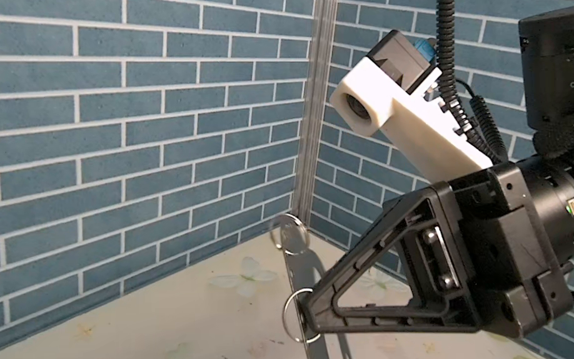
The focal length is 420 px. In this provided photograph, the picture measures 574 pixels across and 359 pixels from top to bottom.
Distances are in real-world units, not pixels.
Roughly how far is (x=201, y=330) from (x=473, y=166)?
1.721 ft

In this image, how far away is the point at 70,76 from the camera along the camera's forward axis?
21.62 inches

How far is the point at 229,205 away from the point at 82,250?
273mm

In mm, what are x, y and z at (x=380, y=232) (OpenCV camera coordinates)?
(44, 23, 197)

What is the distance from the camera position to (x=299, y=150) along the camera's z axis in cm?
95.5

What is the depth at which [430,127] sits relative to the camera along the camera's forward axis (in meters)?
0.203

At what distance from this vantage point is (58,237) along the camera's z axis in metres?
0.610

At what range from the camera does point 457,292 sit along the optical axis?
186 mm

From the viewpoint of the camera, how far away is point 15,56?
49.8 centimetres

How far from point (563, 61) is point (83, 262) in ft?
2.137

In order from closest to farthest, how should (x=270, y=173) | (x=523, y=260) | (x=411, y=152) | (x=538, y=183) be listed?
(x=523, y=260)
(x=538, y=183)
(x=411, y=152)
(x=270, y=173)

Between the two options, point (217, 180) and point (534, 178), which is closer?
point (534, 178)

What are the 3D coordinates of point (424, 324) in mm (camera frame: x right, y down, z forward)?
(63, 61, 193)

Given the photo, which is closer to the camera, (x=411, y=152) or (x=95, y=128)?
(x=411, y=152)

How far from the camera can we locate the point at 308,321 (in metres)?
0.192

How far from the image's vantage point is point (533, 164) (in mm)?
212

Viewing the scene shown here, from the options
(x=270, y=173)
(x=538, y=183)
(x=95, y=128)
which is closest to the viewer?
(x=538, y=183)

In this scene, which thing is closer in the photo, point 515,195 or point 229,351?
point 515,195

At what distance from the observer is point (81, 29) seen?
0.538 metres

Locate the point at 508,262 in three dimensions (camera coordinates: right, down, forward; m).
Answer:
(0.091, 0.032, 0.169)

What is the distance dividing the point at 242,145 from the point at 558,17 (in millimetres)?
672

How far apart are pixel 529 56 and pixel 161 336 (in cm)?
57.4

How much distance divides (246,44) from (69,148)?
1.077 ft
